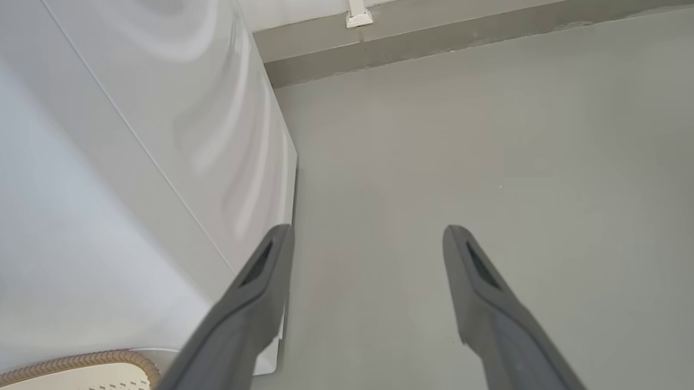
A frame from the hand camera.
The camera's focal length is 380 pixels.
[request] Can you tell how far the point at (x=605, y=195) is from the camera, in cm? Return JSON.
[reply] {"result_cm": 52.8}
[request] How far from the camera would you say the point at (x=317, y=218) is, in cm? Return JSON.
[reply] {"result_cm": 62.3}
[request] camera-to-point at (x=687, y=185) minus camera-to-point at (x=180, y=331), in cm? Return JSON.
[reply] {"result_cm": 15.4}
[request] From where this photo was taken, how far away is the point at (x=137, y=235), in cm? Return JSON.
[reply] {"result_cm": 25.6}
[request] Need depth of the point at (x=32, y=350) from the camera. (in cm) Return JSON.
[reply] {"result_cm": 36.7}
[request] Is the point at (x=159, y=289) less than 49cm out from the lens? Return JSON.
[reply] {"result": true}
